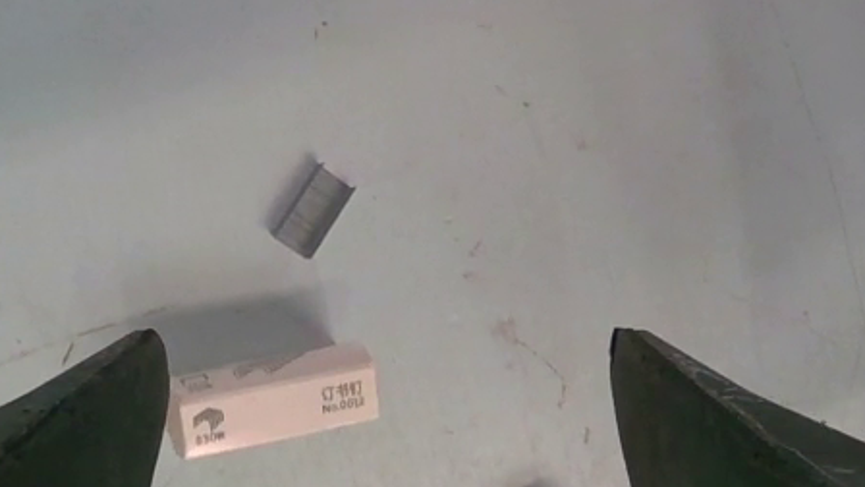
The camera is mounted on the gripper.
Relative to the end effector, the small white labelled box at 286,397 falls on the left.
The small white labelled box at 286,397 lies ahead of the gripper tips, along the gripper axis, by 1.1 inches.
